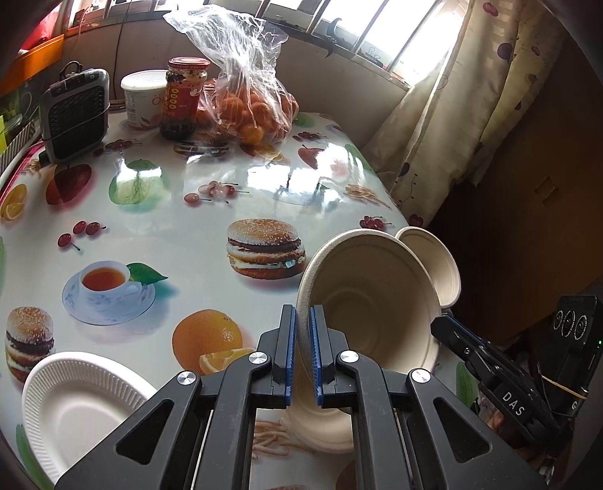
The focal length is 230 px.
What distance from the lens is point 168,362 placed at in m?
0.158

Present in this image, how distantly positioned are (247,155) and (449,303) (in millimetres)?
377

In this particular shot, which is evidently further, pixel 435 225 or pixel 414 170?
pixel 435 225

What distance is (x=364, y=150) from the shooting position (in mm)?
737

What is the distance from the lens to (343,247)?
15.9cm

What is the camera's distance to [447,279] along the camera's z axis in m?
0.305

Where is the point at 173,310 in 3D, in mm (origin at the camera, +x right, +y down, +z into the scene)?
(-116, 53, 185)

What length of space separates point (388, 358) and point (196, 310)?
176 mm

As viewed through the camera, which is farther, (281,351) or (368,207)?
(368,207)

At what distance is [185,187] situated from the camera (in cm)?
26.5

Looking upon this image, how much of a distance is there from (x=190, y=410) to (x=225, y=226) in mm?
226

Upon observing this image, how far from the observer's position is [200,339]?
0.182 m

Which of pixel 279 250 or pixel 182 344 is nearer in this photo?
pixel 182 344

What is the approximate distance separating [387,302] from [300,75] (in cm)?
60.0

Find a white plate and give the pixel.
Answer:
[79,407]

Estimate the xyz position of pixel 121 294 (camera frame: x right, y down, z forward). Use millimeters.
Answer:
(-168, 39, 168)

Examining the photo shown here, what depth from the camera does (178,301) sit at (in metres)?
0.192

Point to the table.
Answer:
(150, 211)

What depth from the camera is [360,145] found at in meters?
0.737
